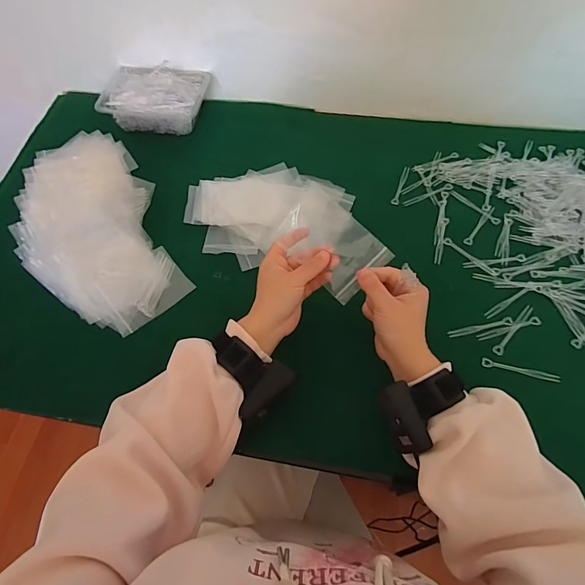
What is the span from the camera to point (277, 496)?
0.543 metres

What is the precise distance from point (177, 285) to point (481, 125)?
1.948ft

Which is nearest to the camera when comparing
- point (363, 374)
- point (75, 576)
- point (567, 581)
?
point (75, 576)

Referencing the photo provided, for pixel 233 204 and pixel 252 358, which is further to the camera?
pixel 233 204

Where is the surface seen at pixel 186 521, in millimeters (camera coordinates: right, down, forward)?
(-106, 231, 367)

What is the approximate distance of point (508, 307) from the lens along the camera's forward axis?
52.7 centimetres

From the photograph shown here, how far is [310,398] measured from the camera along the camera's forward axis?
1.740 feet

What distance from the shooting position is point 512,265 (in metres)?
0.562

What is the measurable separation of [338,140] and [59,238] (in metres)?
0.466

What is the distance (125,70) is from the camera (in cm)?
70.8

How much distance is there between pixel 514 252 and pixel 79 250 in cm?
59.0

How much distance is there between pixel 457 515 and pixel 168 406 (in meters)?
0.290

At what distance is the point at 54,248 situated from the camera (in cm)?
48.3

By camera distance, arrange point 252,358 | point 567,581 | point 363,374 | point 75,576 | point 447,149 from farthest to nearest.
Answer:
point 447,149 > point 363,374 > point 252,358 > point 567,581 > point 75,576

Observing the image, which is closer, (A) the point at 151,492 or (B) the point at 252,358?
(A) the point at 151,492

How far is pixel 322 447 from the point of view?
51.5cm

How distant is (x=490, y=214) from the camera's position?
61.0 centimetres

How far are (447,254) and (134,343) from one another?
1.463ft

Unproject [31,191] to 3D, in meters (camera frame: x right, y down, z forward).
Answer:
(-0.361, -0.138, 0.525)

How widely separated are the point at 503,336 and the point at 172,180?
0.529 meters

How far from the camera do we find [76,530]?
0.274 meters

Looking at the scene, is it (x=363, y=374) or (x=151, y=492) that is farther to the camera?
(x=363, y=374)

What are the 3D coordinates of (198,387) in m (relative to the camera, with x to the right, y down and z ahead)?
(-0.094, 0.095, 0.376)
